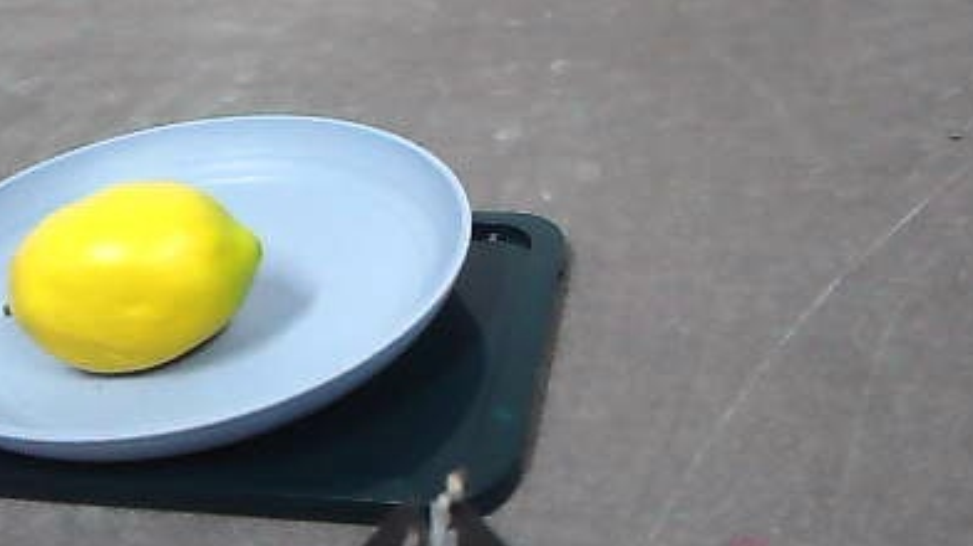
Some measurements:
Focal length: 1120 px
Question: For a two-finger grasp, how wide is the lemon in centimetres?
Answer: Approximately 6.9 cm

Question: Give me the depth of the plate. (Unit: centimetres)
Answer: Approximately 42.0 cm

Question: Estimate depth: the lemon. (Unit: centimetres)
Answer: Approximately 33.5 cm

